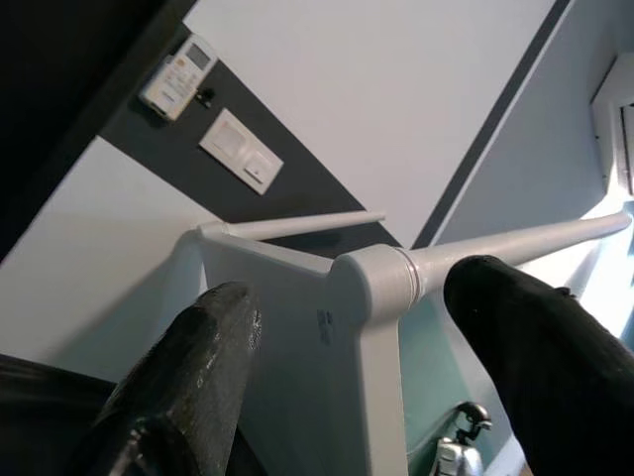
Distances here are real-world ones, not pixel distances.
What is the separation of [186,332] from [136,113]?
59.6cm

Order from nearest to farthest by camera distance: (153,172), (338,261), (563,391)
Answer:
(563,391) < (338,261) < (153,172)

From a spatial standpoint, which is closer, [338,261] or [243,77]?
[338,261]

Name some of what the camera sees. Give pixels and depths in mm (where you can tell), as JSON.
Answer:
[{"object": "leg", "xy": [506, 243]}, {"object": "remote control", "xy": [177, 74], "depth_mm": 570}, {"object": "wall switch", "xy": [241, 150], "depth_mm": 680}]

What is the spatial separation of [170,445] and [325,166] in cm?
78.3

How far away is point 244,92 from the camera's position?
0.667 m

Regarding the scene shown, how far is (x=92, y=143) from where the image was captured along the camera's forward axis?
0.560 metres

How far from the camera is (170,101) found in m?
0.573

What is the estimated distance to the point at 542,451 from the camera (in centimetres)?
6.8

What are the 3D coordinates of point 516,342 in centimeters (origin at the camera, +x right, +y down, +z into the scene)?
(3.7, 2.0, 7.8)

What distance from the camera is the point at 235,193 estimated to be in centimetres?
70.5

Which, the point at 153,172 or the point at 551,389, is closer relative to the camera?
the point at 551,389

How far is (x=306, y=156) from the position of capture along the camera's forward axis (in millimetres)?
786

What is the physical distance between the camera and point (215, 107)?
63.6 cm

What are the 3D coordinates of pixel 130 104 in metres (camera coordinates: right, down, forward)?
(-0.274, -0.188, 0.569)

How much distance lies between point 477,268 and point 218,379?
61mm

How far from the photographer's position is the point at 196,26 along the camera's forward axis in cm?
59.4

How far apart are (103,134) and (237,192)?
0.225 metres
